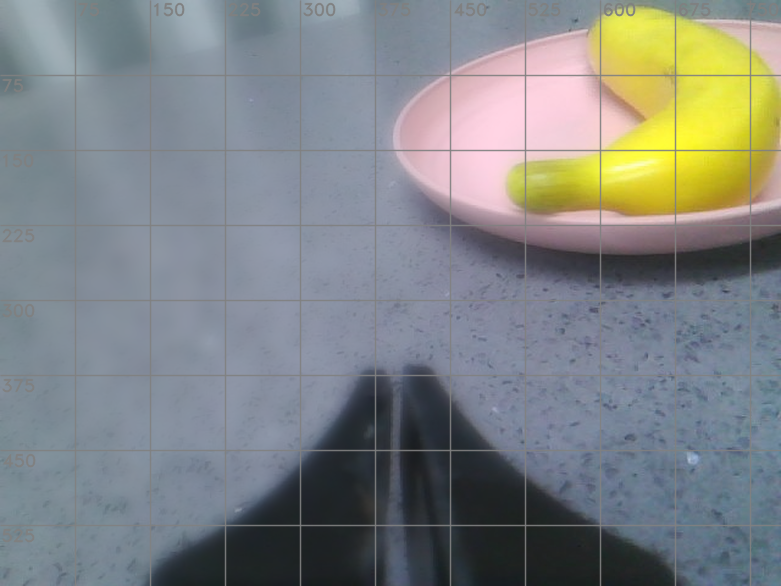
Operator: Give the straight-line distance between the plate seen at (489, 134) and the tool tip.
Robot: 22.7 centimeters
